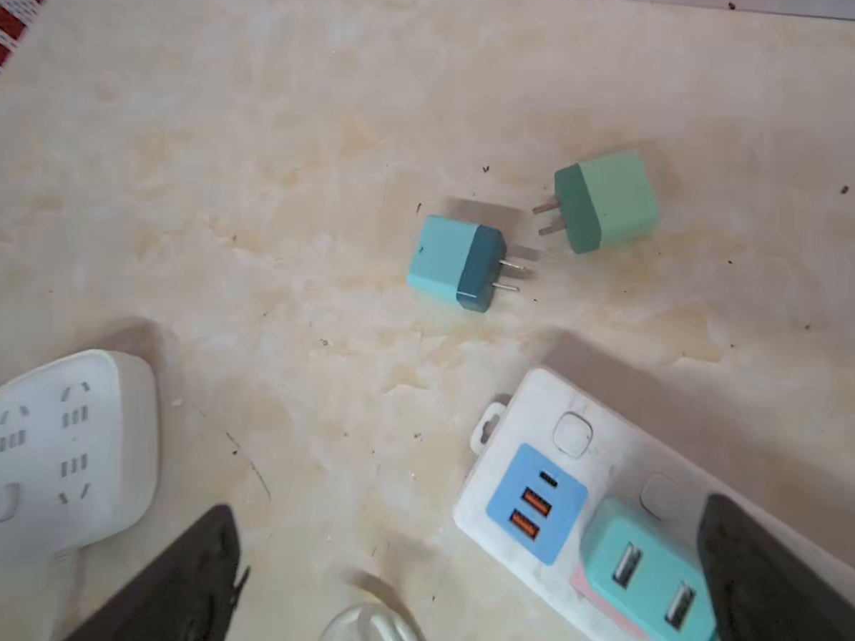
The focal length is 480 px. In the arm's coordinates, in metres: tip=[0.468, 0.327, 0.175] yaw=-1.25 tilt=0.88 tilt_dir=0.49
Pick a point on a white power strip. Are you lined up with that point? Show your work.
White power strip: at (524, 410)
Going straight down, the gripper lands at: (518, 500)
Gap right in the picture ≈ 0.004 m
Gap up in the picture ≈ 0.035 m
Picture right, in the arm's axes = (cos(yaw), sin(yaw)) = (cos(-1.25), sin(-1.25)) = (0.315, -0.949)
Picture up, in the arm's axes = (-sin(yaw), cos(yaw)) = (0.949, 0.315)
Move = gap right × picture right + gap up × picture up = 0.004 × (0.315, -0.949) + 0.035 × (0.949, 0.315) = (0.034, 0.007) m
New position = tip + move = (0.468, 0.327) + (0.034, 0.007) = (0.502, 0.334) m
Length of the move = √(0.034² + 0.007²) = 0.035 m
Lined up (within 0.02 m)? 0.035 ≥ 0.02, so no
